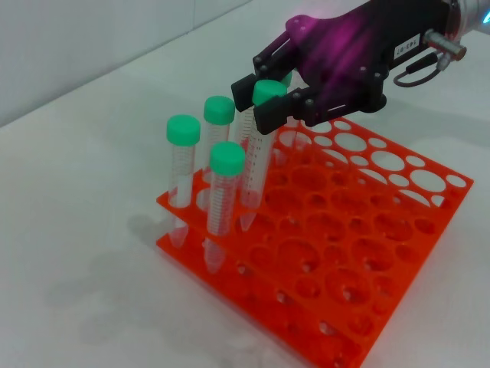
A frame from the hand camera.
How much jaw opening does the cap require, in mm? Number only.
19
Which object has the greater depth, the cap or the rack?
rack
